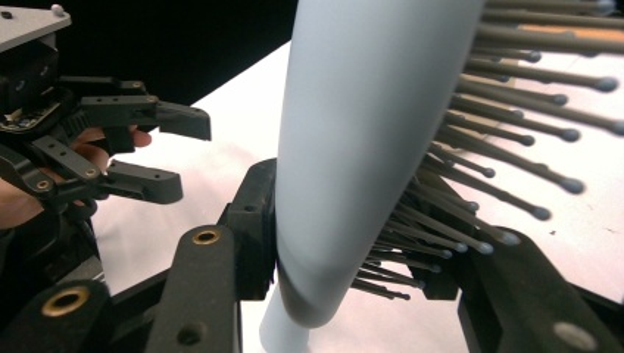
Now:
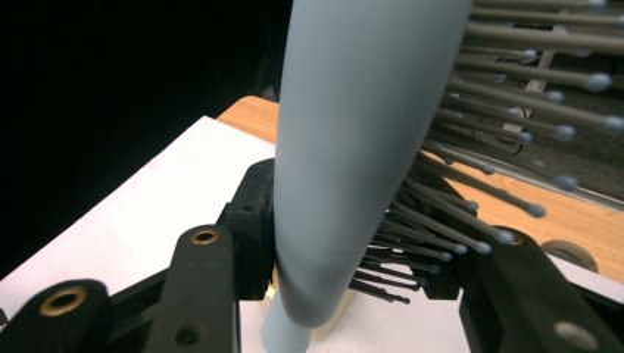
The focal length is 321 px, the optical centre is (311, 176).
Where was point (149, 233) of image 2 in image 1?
[281, 91]
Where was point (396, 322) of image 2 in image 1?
[556, 145]
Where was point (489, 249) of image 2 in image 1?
on the gripper
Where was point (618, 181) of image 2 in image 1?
out of view
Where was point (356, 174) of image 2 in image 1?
moved
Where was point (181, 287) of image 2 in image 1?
on the gripper
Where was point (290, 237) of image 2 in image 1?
moved
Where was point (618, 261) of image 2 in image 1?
out of view
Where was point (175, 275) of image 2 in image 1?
on the gripper
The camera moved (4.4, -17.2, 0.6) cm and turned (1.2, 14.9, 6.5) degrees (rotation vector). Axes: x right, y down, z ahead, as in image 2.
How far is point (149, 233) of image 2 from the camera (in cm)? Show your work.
Same point in image 1: (281, 91)
Lens distortion: small
With the camera's turn undone = (281, 91) rotated by (-1.2, -14.9, -6.5) degrees = (183, 102)
Parallax in y = 102 - 233 = -131 px
Pixels from centre = 102 - 176 = -74 px
Depth = (focal length * move down - pixels from centre * move ahead) / parallax = (321 * (-17.2) - (-74) * 0.6) / (-131) = (-5521.2 - (-44.4)) / (-131) = -5476.8 / (-131) = 41.8 cm
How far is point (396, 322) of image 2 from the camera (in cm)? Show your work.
Same point in image 1: (556, 145)
Lens distortion: small
With the camera's turn undone = (556, 145) rotated by (-1.2, -14.9, -6.5) degrees = (440, 136)
Parallax in y = 136 - 322 = -186 px
Pixels from centre = 136 - 176 = -40 px
Depth = (focal length * move down - pixels from centre * move ahead) / parallax = (321 * (-17.2) - (-40) * 0.6) / (-186) = (-5521.2 - (-24)) / (-186) = -5497.2 / (-186) = 29.6 cm
